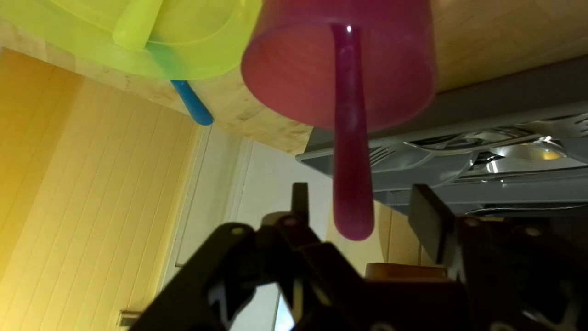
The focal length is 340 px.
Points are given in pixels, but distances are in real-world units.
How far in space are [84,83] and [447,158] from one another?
2692 millimetres

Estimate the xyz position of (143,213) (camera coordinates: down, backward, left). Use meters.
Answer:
(0.346, -2.479, 1.129)

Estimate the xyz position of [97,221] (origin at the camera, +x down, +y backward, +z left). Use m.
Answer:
(0.381, -2.322, 1.370)

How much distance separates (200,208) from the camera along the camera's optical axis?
1692mm

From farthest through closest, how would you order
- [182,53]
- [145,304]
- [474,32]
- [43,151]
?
[145,304]
[43,151]
[182,53]
[474,32]

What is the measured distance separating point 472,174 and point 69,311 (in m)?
2.633

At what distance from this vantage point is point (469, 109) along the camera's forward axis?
0.240 meters

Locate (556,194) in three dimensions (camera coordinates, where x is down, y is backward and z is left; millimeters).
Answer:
(28, -337, -259)

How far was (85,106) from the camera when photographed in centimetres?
237.4

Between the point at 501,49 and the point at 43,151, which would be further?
the point at 43,151

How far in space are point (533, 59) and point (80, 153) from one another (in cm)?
266.2

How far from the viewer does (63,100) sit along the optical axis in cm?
230.9

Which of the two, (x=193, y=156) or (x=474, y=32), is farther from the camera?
(x=193, y=156)

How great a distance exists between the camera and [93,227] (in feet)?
7.560

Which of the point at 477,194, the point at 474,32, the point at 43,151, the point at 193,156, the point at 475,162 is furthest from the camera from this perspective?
the point at 43,151

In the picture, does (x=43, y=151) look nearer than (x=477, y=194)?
No

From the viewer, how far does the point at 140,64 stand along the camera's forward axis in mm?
269

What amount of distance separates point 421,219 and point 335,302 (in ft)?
0.293

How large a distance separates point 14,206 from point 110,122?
784mm

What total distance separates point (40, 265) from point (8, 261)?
166mm

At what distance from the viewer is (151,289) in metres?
2.443

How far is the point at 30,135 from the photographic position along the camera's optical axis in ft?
7.141

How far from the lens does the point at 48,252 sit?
216.6cm
